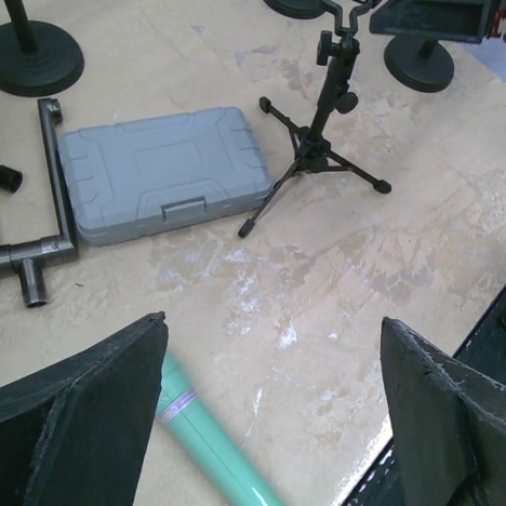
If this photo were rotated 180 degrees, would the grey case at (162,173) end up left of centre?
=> No.
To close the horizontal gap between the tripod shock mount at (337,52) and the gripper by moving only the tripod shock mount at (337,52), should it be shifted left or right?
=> Left.
